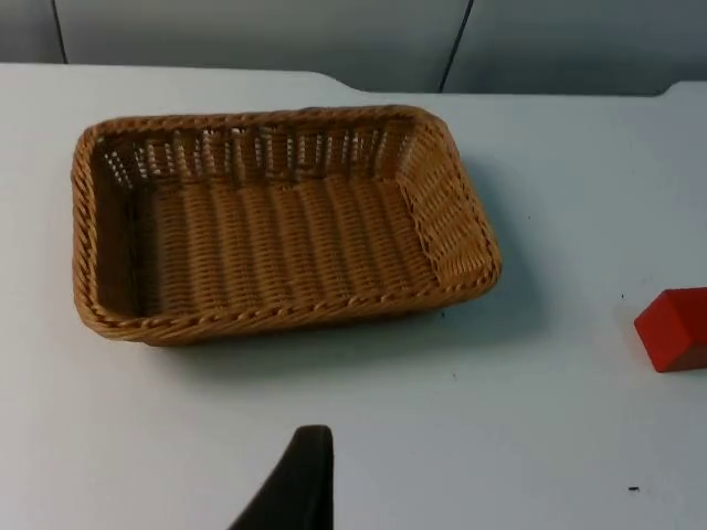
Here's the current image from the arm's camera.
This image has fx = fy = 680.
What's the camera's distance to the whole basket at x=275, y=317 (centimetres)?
44.2 centimetres.
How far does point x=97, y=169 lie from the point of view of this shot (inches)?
19.9 inches.
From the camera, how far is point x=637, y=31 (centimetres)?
75.3 centimetres.
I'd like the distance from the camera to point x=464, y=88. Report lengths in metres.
0.780 metres.
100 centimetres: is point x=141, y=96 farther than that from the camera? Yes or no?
No.
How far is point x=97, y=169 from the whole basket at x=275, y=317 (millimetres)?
185 millimetres.
